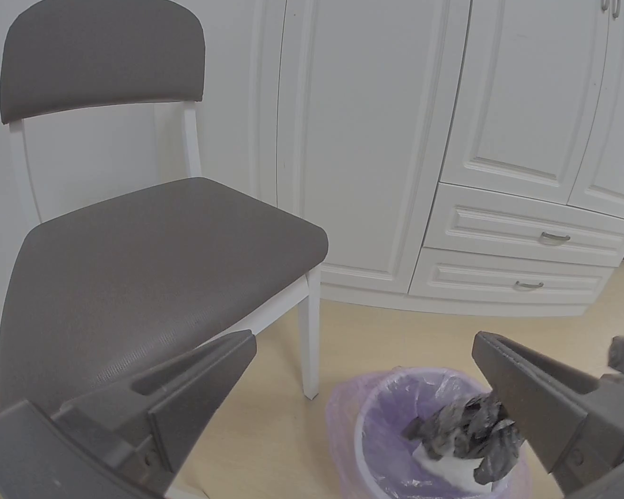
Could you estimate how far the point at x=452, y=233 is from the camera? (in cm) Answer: 57.3 cm
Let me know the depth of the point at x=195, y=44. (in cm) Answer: 36.5 cm
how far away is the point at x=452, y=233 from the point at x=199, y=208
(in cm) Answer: 57.6 cm
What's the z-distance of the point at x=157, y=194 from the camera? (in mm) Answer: 399 mm
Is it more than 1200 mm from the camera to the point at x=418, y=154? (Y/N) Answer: N
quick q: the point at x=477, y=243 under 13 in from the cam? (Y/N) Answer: N
